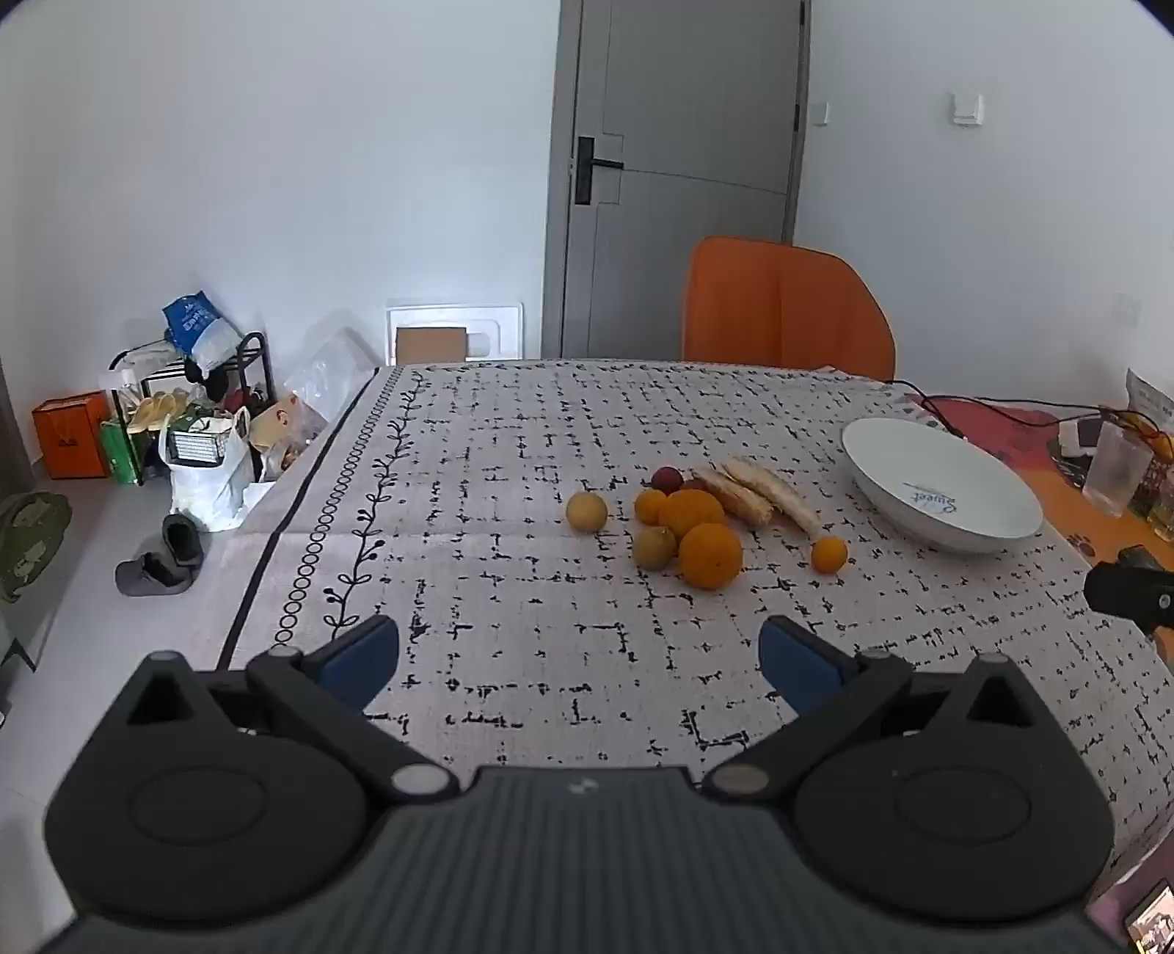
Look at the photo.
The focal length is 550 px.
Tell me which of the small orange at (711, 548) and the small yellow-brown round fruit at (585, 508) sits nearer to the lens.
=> The small orange
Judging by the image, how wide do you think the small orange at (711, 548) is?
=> 38 mm
